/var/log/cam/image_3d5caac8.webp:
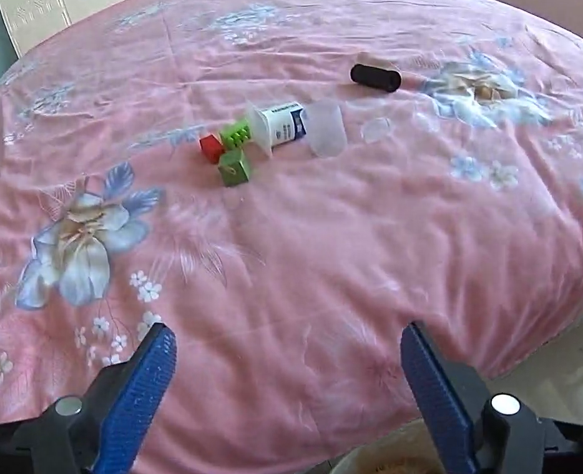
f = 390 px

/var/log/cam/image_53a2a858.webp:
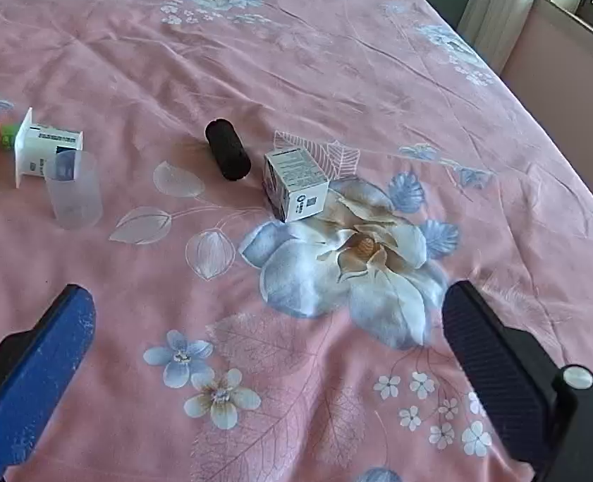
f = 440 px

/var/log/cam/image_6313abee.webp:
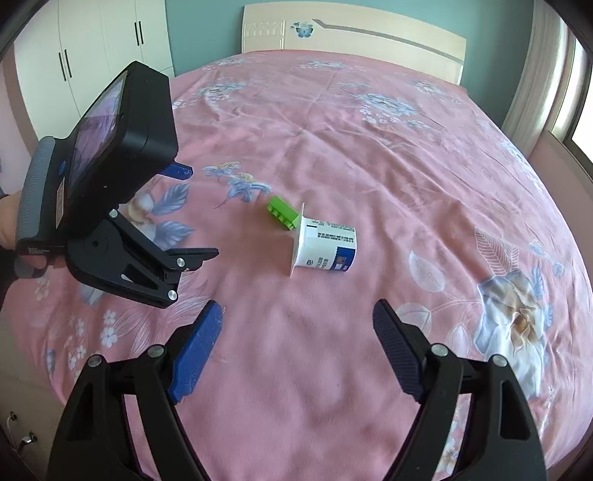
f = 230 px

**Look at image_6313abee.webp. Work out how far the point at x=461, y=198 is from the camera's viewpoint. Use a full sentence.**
The point at x=461, y=198 sits 13.6 in from the camera.

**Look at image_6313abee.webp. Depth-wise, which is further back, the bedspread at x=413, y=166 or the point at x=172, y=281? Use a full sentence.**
Checking the bedspread at x=413, y=166 against the point at x=172, y=281, the farther from the camera turns out to be the bedspread at x=413, y=166.

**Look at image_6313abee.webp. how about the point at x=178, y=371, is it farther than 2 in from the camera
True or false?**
true

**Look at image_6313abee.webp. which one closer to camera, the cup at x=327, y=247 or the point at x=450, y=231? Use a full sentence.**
Of the cup at x=327, y=247 and the point at x=450, y=231, nearest the camera position is the cup at x=327, y=247.

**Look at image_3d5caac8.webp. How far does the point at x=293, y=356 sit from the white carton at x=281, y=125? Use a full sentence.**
The direct distance between the white carton at x=281, y=125 and the point at x=293, y=356 works out to 11.4 in.

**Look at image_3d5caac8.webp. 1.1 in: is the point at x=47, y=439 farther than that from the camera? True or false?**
true

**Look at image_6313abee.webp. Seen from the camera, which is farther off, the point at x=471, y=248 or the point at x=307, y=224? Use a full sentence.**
Of the two, the point at x=471, y=248 and the point at x=307, y=224, the farther is the point at x=471, y=248.

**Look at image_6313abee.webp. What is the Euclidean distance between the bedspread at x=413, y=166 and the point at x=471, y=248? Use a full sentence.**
A string stretched from the bedspread at x=413, y=166 to the point at x=471, y=248 would measure 7.6 in.

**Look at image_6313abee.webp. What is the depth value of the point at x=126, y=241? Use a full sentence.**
Seen from the camera, the point at x=126, y=241 lies at a depth of 5.0 in.

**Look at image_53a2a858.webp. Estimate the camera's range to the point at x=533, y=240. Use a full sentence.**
The camera is separated from the point at x=533, y=240 by 19.4 in.

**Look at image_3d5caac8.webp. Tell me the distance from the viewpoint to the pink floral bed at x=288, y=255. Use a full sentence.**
The pink floral bed at x=288, y=255 is at a depth of 14.2 in.

